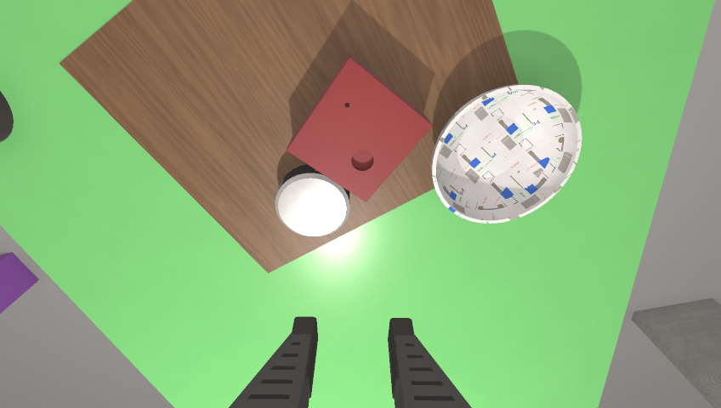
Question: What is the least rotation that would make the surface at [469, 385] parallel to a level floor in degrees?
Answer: 0

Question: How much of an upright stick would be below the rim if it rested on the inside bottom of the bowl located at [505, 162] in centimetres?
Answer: 4.1

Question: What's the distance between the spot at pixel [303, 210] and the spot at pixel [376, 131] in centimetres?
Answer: 12.5

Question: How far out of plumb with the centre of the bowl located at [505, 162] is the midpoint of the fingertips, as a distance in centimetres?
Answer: 16.4

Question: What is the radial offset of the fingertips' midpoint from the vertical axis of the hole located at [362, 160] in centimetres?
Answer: 2.3

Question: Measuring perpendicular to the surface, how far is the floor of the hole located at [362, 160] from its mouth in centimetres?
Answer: 0.7

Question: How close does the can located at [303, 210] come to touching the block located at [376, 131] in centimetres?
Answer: 0.5

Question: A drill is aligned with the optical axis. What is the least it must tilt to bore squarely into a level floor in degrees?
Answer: 30

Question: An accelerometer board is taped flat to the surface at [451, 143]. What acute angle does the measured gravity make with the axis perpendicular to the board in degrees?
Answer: 33

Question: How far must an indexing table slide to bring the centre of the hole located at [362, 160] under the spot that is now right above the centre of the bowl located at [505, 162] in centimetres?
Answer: 14.9

